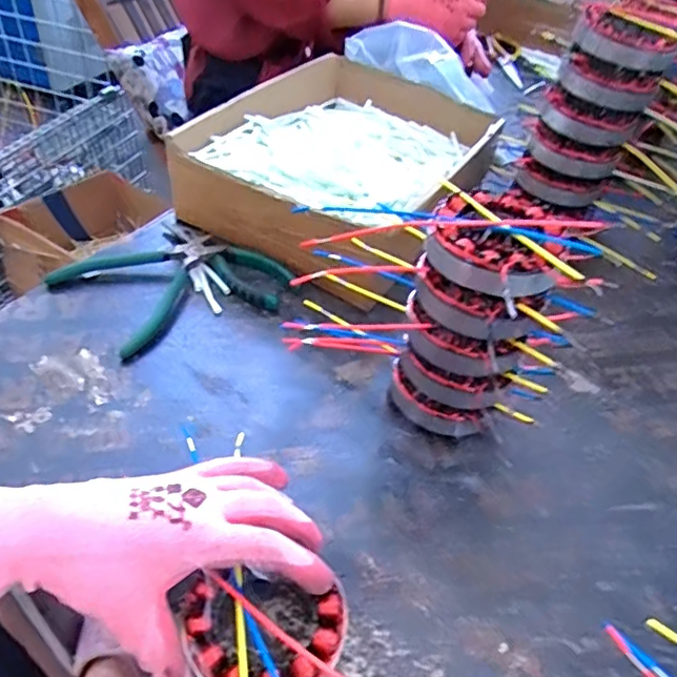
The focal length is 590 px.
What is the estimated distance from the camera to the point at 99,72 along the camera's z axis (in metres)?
1.357

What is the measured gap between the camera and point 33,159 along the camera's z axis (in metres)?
1.129

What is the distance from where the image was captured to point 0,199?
1092mm

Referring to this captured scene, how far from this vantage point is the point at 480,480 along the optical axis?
16.98 inches

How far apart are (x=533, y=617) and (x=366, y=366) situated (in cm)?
22.3

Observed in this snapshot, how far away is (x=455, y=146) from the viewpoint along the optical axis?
705mm

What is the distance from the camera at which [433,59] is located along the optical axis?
0.696 metres

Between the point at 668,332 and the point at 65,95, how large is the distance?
52.57 inches

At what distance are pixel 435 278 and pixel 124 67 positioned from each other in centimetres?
89.6

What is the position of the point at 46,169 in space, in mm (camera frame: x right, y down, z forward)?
(-575, -333, 1168)

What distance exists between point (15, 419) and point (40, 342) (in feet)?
0.256

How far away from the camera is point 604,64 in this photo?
50.8 centimetres

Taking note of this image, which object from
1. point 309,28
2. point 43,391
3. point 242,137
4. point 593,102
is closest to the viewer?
point 43,391

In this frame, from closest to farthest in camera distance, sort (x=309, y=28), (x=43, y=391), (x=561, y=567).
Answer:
1. (x=561, y=567)
2. (x=43, y=391)
3. (x=309, y=28)

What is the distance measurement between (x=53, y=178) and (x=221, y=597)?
1092mm

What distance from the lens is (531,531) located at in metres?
0.407

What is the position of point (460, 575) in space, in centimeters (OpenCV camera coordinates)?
(7.9, 15.2, 38.0)

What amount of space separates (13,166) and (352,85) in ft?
2.296

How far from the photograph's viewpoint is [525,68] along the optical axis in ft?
3.415

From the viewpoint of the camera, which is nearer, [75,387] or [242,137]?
[75,387]

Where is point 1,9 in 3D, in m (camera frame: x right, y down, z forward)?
(-0.695, -0.677, 1.222)

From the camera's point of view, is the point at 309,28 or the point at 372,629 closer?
the point at 372,629
